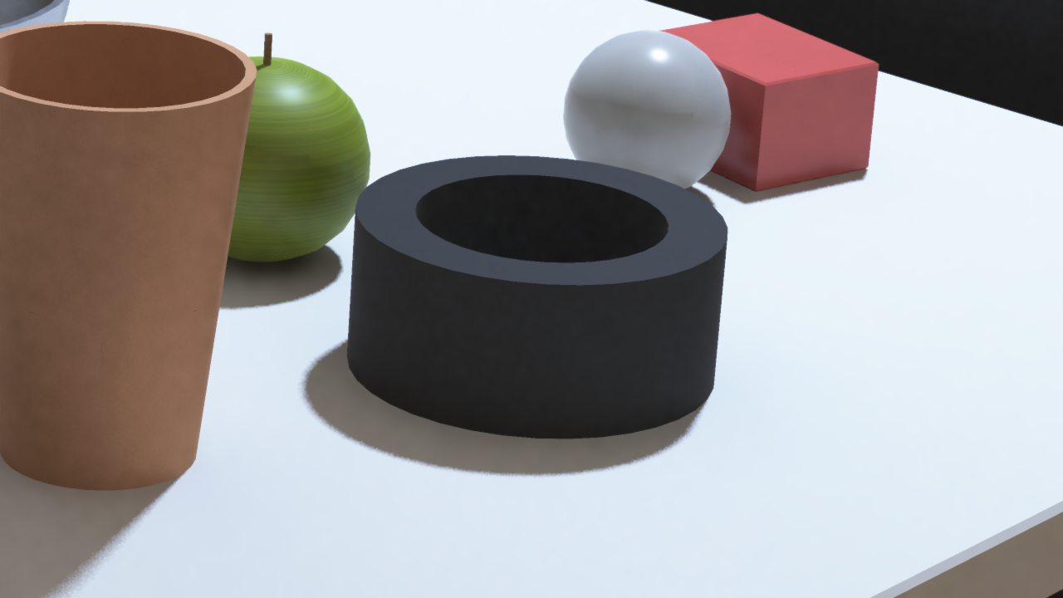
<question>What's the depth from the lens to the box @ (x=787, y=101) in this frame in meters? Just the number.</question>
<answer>1.405</answer>
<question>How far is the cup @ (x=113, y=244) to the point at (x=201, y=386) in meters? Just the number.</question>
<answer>0.061</answer>
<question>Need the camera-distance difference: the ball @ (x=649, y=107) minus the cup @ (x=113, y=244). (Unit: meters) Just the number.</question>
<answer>0.257</answer>
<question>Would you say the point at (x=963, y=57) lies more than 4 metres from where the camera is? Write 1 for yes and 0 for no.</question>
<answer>0</answer>
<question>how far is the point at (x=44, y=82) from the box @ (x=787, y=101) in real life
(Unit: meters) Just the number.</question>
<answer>0.335</answer>
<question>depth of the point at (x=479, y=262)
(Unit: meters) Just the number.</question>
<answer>1.191</answer>
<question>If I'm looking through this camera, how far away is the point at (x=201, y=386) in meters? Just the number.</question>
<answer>1.148</answer>
